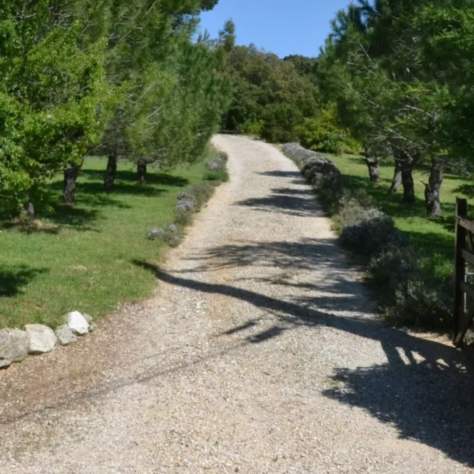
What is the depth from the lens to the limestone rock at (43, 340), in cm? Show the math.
Edges: (27, 338), (57, 338)
Real size across the view: about 28.4 cm
Size in pixels = 57 - 27 = 30 px
Focal length: about 780 px
Depth = focal length * real size / size in pixels = 780 * 28.4 / 30 = 738.4 cm
